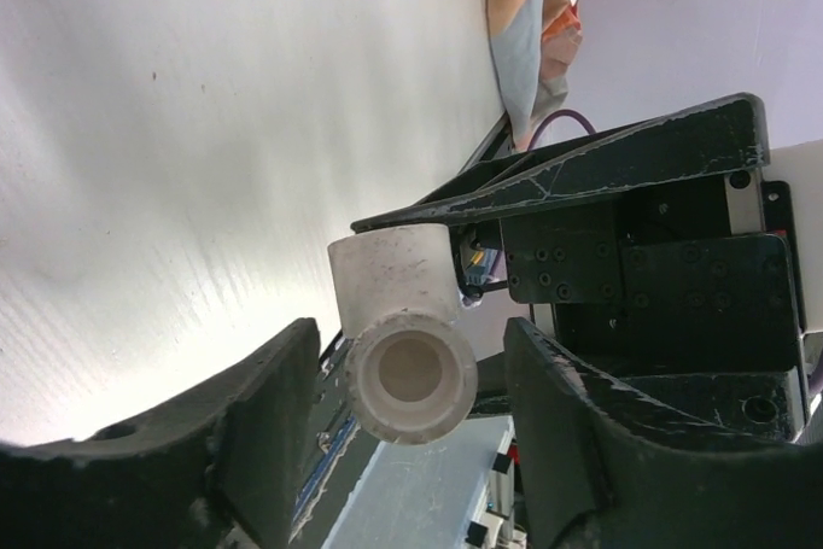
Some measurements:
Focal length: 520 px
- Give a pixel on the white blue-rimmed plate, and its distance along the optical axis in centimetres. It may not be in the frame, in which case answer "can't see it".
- can't see it
